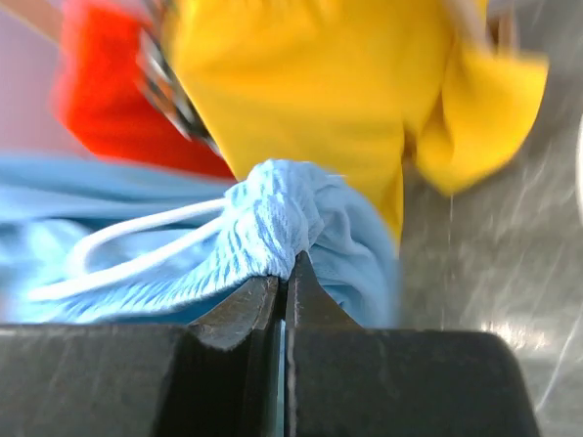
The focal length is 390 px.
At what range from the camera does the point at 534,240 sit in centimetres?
44.7

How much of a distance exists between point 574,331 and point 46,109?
2.693ft

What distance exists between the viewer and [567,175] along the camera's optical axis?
450mm

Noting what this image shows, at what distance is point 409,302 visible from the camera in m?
0.522

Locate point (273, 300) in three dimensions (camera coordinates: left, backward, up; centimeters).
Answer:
(0.4, -9.5, -2.0)

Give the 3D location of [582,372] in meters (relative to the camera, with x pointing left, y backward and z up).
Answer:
(-0.290, -0.374, -0.154)

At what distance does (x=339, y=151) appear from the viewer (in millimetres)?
436

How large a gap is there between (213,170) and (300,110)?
19.9 centimetres

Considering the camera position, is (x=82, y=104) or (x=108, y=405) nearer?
(x=108, y=405)

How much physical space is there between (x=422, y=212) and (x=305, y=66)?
0.993 feet

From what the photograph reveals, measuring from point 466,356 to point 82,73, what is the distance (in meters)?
0.477

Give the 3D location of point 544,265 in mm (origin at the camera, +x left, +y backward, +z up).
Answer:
(-290, -430, -54)

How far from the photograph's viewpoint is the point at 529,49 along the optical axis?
0.547 m

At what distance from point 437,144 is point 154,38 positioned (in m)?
0.363

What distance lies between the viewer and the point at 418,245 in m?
0.545

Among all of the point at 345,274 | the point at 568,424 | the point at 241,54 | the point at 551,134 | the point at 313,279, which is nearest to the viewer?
the point at 313,279

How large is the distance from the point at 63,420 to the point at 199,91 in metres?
0.324

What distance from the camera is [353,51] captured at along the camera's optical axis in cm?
38.5

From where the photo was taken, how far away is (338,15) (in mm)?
352

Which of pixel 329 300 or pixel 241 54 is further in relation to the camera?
pixel 241 54

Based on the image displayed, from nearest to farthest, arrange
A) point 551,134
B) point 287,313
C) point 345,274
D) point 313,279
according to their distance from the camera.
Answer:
point 287,313 → point 313,279 → point 345,274 → point 551,134

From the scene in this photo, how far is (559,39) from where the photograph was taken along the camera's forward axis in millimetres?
523

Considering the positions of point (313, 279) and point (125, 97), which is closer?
point (313, 279)
